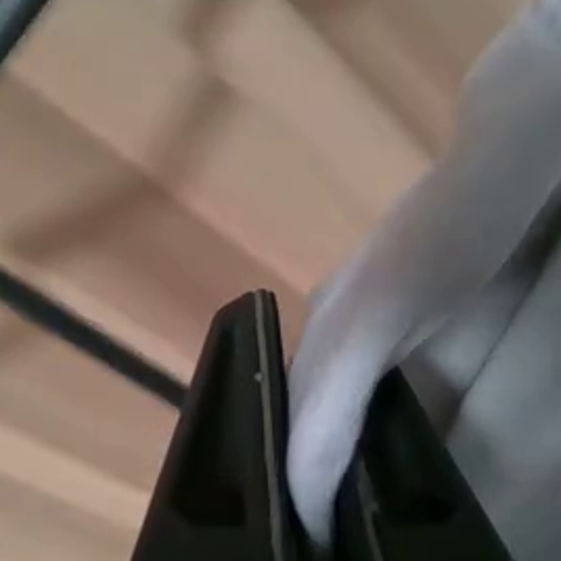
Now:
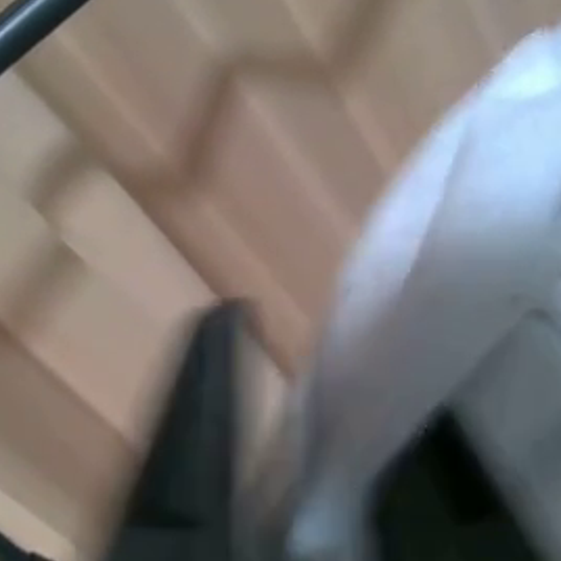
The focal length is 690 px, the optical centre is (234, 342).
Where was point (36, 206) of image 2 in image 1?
[188, 36]
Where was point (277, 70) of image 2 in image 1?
out of view
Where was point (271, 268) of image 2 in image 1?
[442, 77]
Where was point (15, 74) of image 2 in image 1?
out of view
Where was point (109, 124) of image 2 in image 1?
out of view
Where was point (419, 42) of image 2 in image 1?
out of view
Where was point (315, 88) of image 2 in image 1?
out of view
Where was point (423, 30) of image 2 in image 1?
out of view
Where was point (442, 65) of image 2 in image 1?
out of view
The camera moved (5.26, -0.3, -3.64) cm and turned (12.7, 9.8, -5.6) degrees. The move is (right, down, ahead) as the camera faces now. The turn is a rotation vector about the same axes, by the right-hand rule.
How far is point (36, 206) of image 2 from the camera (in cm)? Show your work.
Same point in image 1: (188, 36)
Lens distortion: small
With the camera's turn undone = (188, 36) rotated by (-12.7, -9.8, 5.6) degrees = (96, 192)
Parallax in x = 96 - 36 = 60 px
Pixels from centre = 96 - 234 = -138 px
Depth = (focal length × move right - pixels from centre × move ahead) / parallax = (690 × 5.26 - (-138) × (-3.64)) / 60 = (3629.4 - 502.32) / 60 = 3127.08 / 60 = 52.1 cm
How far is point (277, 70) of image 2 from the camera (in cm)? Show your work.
Same point in image 1: out of view, so can't triangulate
Estimated depth ≈ 58.6 cm
